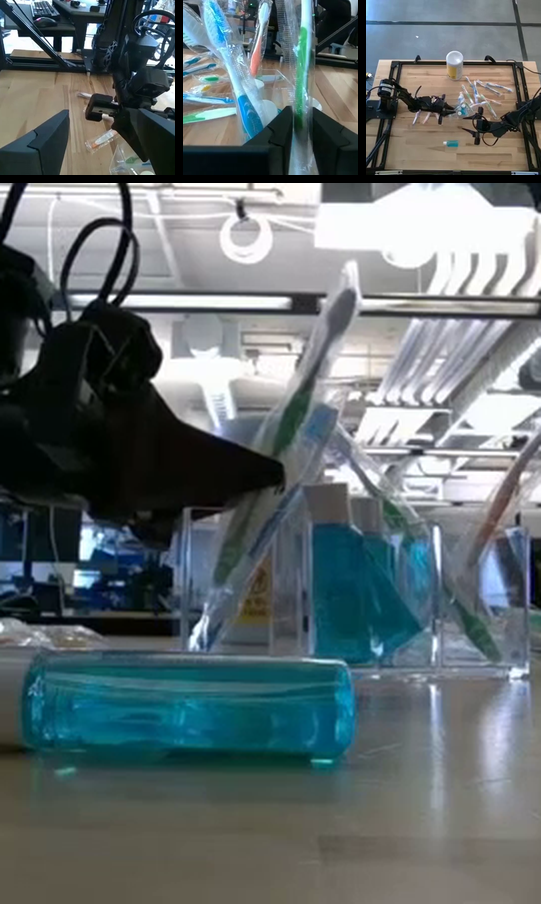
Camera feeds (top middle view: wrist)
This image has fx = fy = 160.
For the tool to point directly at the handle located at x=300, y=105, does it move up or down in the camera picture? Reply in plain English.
In the camera picture, the jaws need to travel toward the handle located at x=300, y=105 by going up.

